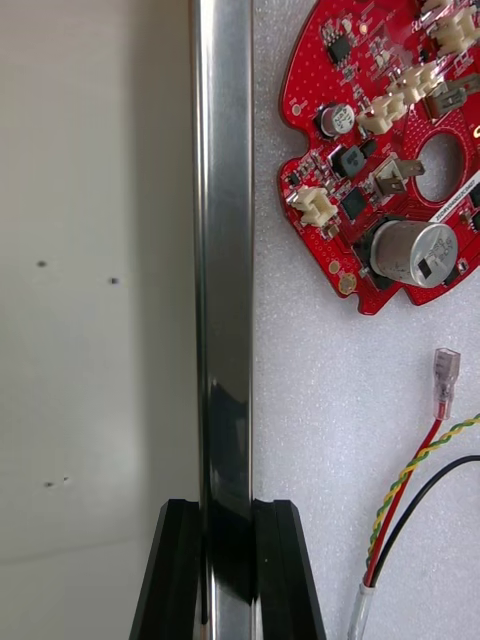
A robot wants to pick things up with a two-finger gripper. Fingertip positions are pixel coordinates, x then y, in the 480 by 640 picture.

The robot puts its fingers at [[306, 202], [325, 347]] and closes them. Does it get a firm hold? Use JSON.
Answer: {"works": false, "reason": "misses"}

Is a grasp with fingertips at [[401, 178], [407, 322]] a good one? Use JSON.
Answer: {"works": true}

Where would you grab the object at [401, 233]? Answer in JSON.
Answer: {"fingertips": [[399, 315], [416, 187]]}

